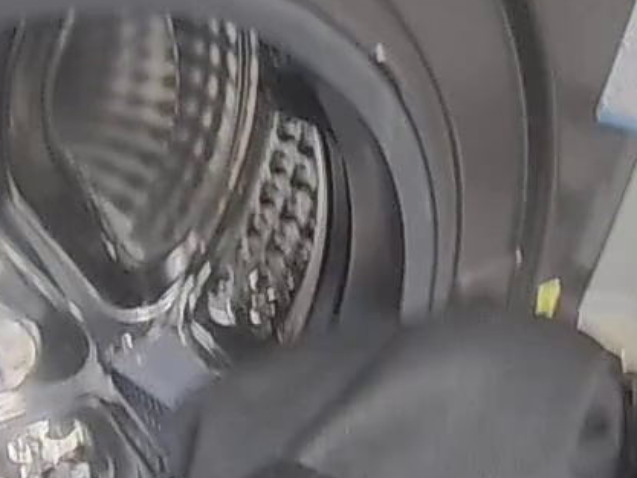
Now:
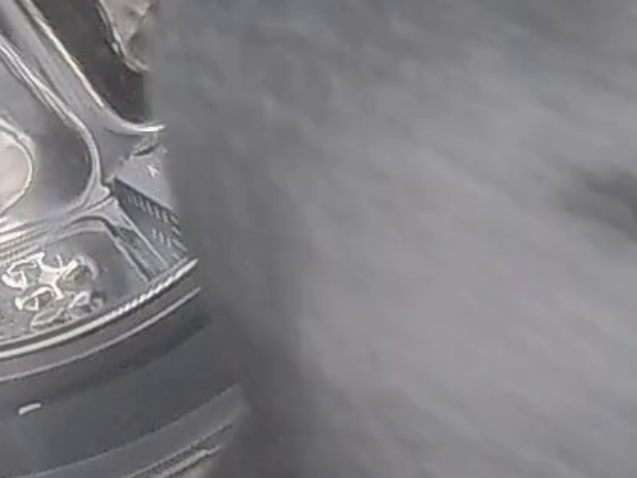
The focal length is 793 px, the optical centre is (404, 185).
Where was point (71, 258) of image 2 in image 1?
[69, 432]
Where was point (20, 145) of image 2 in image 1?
[25, 331]
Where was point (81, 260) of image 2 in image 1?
[79, 434]
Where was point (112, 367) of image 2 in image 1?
out of view
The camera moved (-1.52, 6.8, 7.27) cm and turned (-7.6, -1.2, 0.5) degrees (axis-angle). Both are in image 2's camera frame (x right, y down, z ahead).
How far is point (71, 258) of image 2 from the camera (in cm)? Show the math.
In image 1: (69, 432)
Lens distortion: too large to triangulate
Estimated depth ≈ 53.3 cm
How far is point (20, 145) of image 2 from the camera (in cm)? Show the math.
In image 1: (25, 331)
Lens distortion: too large to triangulate
Estimated depth ≈ 51.3 cm
